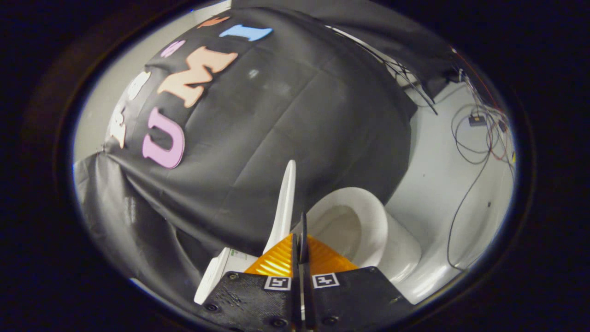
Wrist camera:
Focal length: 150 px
[request] 30 cm: is point (354,173) farther than that from the camera? (yes/no)
[reply] yes
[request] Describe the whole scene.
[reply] A fisheye view shows a gripper at the bottom edge, with orange ribbed fingers and black-and-white square markers. In front of it are a miniature white toilet-shaped object and a large black cloth with colourful letters on it. Loose wires run along the pale surface on the right.
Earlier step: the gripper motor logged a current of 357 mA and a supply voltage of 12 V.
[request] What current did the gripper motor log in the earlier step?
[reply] 357 mA
[request] is the black cloth wall at (277,120) closer than 28 cm to the camera
(yes/no)
[reply] no
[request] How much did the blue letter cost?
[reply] Can't tell from the photo.
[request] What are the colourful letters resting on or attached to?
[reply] The colourful letters are on the black cloth.
